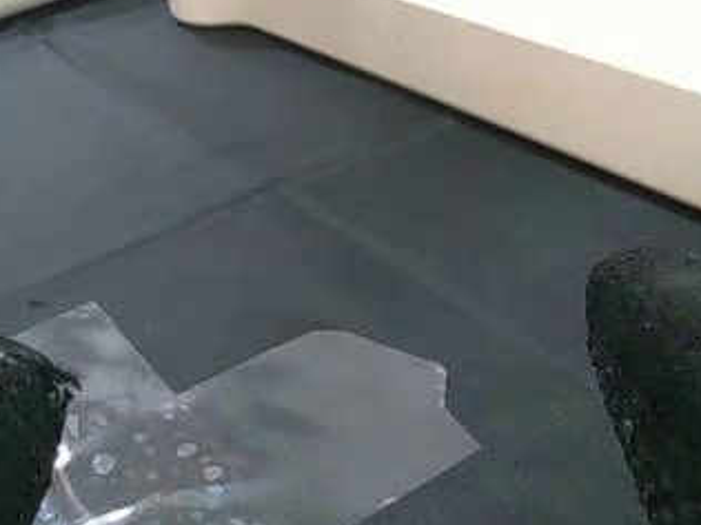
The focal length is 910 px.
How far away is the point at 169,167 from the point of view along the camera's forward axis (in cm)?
31.2

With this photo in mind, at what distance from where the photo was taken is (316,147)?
1.045 ft

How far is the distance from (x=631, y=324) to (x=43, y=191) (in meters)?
0.249

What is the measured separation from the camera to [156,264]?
0.857ft

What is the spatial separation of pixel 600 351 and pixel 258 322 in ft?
0.468

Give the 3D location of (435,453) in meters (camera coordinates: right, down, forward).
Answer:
(0.018, 0.041, 0.195)

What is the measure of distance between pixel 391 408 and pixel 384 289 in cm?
4.7

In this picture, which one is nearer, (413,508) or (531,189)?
(413,508)

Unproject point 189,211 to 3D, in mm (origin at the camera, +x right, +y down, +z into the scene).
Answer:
(-51, -17, 286)

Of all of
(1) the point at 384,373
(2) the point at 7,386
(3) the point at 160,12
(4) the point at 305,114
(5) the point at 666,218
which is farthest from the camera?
(3) the point at 160,12

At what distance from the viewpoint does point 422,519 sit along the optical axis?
180mm

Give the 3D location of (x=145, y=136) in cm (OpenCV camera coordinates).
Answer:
(-7.7, -4.8, 33.3)

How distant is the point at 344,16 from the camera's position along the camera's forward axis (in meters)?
0.365

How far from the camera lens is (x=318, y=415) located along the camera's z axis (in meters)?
0.206

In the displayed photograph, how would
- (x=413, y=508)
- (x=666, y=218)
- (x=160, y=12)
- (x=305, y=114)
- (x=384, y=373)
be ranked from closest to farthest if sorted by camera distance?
(x=413, y=508)
(x=384, y=373)
(x=666, y=218)
(x=305, y=114)
(x=160, y=12)

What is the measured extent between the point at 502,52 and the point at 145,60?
16.7 cm

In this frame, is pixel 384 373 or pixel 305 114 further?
pixel 305 114

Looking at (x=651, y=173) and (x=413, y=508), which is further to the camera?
(x=651, y=173)

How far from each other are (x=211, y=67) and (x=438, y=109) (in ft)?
0.347

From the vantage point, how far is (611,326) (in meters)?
0.100

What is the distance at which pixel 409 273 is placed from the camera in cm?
25.2

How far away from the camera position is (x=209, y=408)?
209 millimetres

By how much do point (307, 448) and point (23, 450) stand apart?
116 millimetres
